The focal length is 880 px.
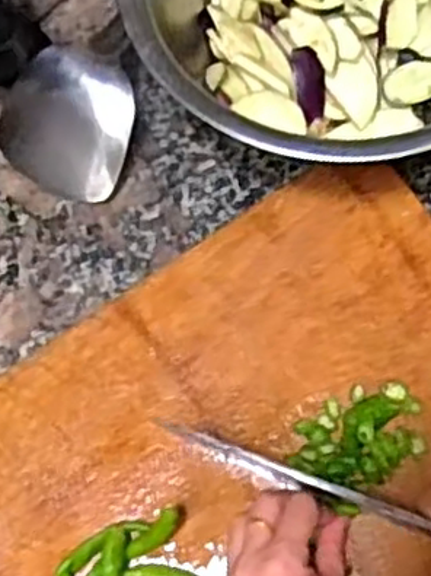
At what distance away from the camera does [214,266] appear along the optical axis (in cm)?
56.3

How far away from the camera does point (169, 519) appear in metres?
0.503

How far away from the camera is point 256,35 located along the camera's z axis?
0.589 metres

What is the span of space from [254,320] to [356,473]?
0.376ft

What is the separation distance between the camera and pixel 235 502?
0.523 m

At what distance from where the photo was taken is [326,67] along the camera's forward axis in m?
0.568

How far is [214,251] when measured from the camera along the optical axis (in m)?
0.565

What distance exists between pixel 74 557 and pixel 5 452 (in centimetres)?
7.8

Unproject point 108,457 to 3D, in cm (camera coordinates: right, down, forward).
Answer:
(-6.5, 10.3, 53.7)

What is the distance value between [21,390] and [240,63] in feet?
0.811

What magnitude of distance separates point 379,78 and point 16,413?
31.2cm

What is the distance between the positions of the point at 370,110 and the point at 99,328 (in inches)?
8.72

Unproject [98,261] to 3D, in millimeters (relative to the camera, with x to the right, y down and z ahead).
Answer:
(-77, -16, 593)

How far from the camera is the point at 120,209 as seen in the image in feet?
1.974

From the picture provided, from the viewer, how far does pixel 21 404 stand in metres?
0.548

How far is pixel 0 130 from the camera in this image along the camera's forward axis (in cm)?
62.5

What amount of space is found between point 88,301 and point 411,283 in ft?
0.688

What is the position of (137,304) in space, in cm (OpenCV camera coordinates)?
(-4.8, 1.1, 56.0)
